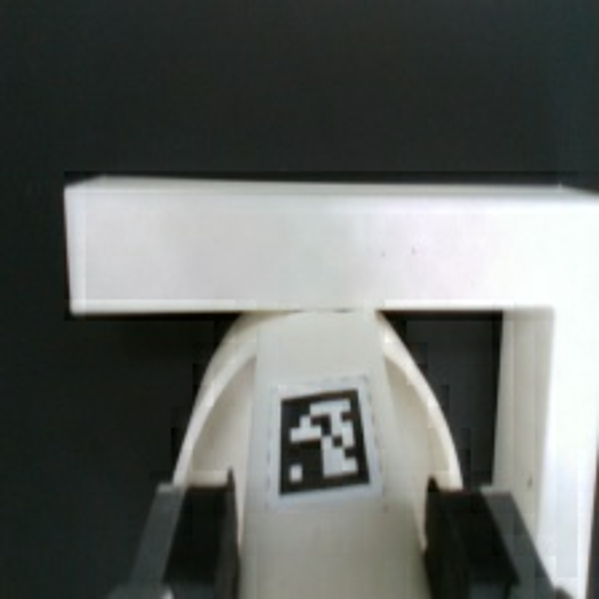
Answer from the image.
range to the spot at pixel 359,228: 13.1 cm
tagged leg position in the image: 324,437
